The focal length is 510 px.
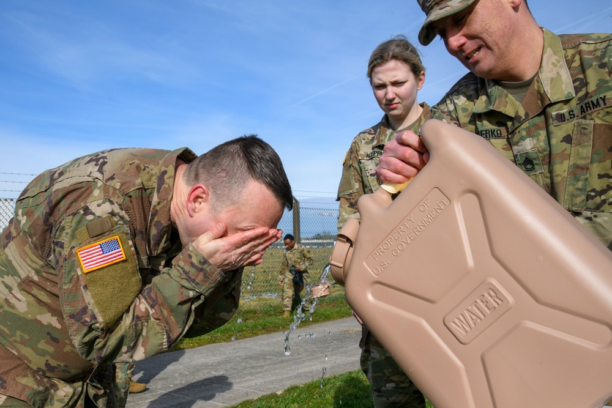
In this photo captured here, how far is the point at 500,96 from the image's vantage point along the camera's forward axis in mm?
2207

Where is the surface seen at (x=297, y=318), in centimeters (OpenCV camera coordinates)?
(-13, 170, 755)

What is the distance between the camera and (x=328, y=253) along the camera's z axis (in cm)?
1034

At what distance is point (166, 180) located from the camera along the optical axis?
193 centimetres

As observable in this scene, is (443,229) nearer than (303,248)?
Yes

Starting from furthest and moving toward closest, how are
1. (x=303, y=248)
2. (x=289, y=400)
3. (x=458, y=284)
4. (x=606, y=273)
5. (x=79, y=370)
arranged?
(x=303, y=248) > (x=289, y=400) > (x=79, y=370) > (x=458, y=284) > (x=606, y=273)

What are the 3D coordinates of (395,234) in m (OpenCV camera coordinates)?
(0.25, 0.08, 1.40)

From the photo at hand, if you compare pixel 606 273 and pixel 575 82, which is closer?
pixel 606 273

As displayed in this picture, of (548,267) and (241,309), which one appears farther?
(241,309)

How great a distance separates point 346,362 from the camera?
537 cm

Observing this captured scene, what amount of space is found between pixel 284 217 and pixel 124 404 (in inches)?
252

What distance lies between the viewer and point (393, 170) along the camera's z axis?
1.54 m

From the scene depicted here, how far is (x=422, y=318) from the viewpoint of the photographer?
1352 millimetres

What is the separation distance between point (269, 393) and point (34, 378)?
2616 millimetres

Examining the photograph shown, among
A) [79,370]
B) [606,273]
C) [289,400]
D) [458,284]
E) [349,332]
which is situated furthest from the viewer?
[349,332]

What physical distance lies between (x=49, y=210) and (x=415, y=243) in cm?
125

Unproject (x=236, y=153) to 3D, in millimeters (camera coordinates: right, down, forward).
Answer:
(-265, -194, 1948)

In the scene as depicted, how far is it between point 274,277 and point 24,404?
827cm

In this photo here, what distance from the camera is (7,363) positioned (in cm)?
188

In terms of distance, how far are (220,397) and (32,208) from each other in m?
2.84

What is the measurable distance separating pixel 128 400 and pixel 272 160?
3.23 m

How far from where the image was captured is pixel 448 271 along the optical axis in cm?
130

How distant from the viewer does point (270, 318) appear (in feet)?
27.4
